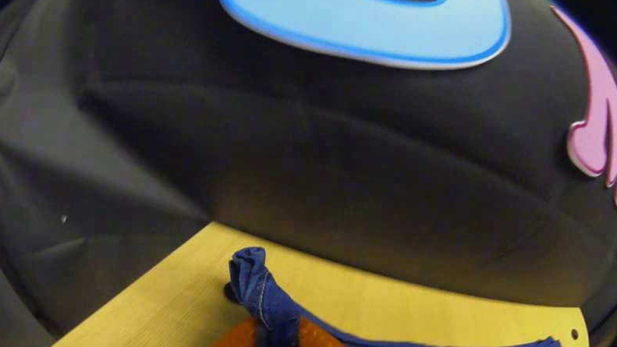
camera-to-spot at pixel (370, 47) distance (mm): 195
camera distance difference the spot at pixel (371, 333) vs the spot at pixel (275, 18) (mm): 84
closer: the spot at pixel (326, 197) or the spot at pixel (306, 240): spot at pixel (326, 197)
the spot at pixel (466, 204) distance to camera (mm): 262
the spot at pixel (420, 38) depth (mm): 179
estimated 3D distance, the spot at pixel (466, 204) to the spot at pixel (371, 333) (mm): 238
the spot at pixel (326, 197) to the spot at pixel (370, 47) dist (mm): 212
